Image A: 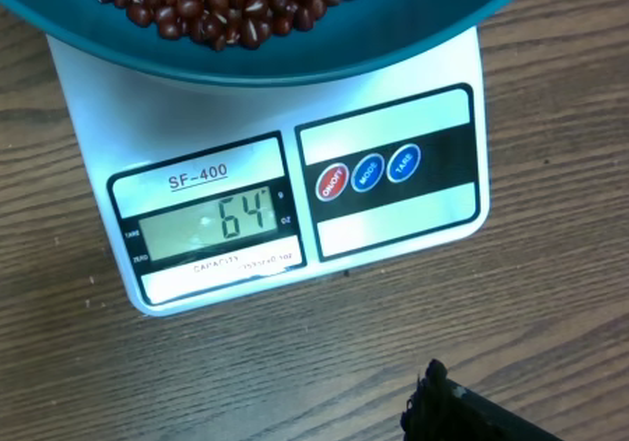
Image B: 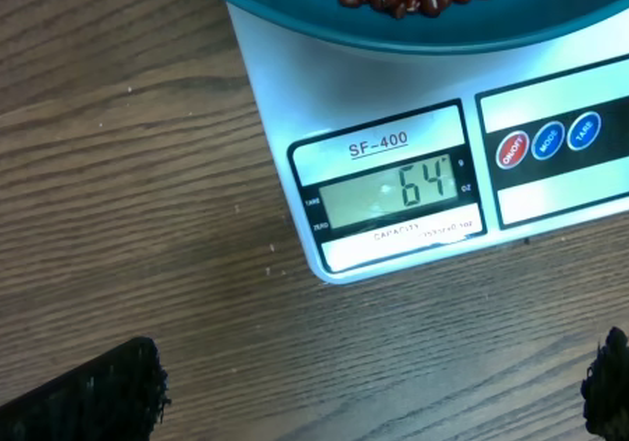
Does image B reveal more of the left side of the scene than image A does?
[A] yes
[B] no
A

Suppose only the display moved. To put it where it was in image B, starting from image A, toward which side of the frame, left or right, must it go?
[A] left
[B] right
B

